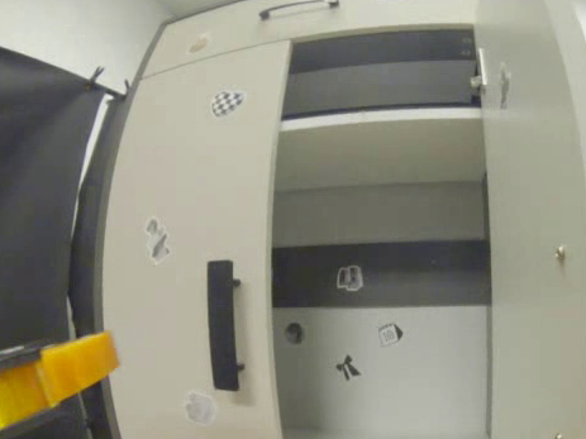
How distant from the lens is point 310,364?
0.705m

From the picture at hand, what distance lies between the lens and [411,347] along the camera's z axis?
0.637 m

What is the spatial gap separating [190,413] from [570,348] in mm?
427

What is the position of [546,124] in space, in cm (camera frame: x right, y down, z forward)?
(12.0, -6.2, 17.2)

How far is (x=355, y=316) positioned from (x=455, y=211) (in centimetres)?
27.4

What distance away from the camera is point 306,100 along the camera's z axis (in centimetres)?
65.6

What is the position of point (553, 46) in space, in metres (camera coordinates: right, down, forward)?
(0.110, -0.103, 0.150)

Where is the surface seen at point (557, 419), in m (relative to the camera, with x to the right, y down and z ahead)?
(0.117, 0.102, 0.134)

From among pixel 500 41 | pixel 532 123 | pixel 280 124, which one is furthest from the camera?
pixel 280 124

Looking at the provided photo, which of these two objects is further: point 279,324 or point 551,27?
point 279,324

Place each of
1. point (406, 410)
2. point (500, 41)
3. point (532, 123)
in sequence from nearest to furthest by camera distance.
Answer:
point (532, 123) → point (500, 41) → point (406, 410)

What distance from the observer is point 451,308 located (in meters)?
0.625

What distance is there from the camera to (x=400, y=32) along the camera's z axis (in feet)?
1.564

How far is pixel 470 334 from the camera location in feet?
1.971

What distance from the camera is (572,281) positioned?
5.30 inches

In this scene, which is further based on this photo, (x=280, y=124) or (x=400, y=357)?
(x=400, y=357)

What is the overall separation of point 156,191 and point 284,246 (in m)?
0.328

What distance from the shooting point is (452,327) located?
2.022ft

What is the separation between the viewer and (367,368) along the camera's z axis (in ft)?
2.168

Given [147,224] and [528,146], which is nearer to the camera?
[528,146]

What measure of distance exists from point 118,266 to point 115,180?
0.445ft

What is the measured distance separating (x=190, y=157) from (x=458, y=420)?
631 mm

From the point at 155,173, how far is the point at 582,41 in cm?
48.3
